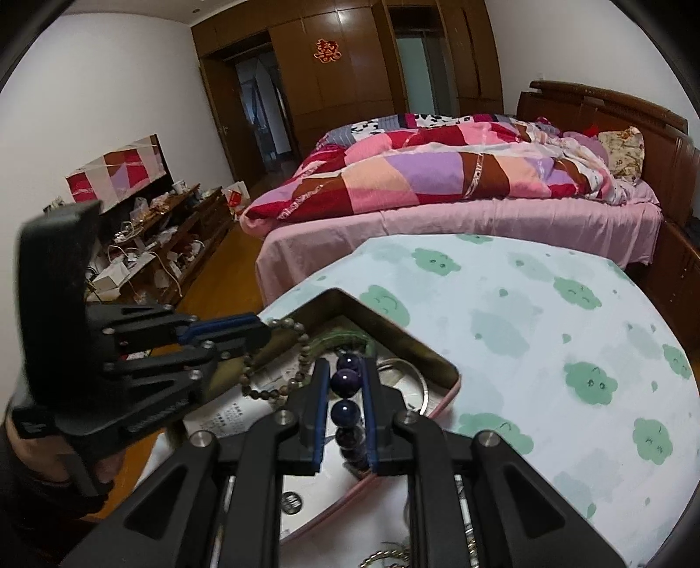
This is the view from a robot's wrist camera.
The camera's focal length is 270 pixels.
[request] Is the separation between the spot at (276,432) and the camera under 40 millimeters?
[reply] no
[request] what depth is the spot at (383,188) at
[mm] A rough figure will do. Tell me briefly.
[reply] Roughly 791 millimeters from the viewpoint.
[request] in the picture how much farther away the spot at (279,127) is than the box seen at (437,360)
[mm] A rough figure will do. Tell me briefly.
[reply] About 3873 millimeters further away.
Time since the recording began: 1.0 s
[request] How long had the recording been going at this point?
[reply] It had been going for 1.0 seconds.
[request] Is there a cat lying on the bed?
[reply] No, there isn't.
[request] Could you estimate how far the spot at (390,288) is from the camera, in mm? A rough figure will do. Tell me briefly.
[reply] It's about 308 millimeters away.
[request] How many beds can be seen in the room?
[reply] One.
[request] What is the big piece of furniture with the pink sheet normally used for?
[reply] Sleeping.
